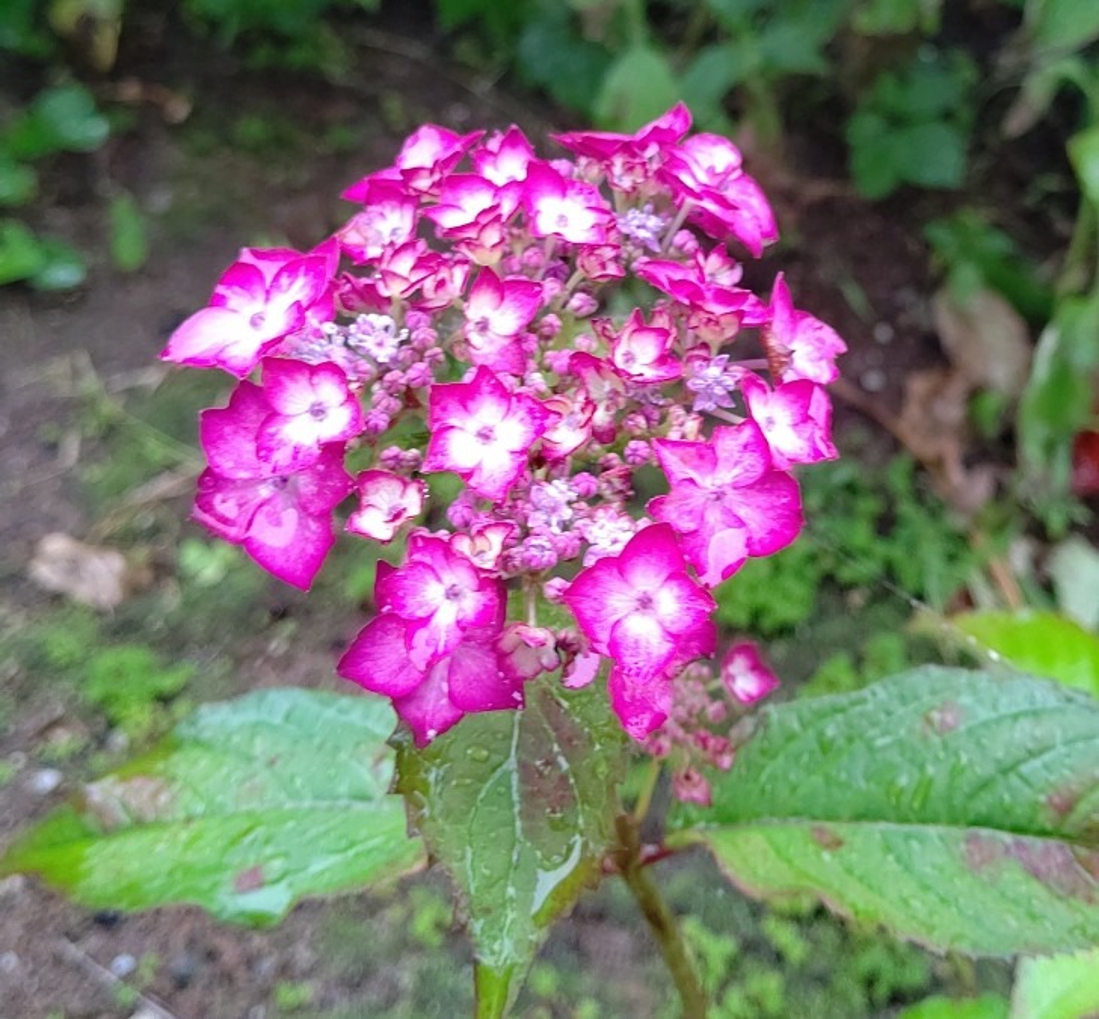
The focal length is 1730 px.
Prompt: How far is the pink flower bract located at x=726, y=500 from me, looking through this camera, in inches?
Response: Approximately 13.9in.

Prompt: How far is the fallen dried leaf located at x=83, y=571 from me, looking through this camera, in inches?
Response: Approximately 22.4in.

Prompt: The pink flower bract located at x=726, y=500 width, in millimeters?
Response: Approximately 26mm.

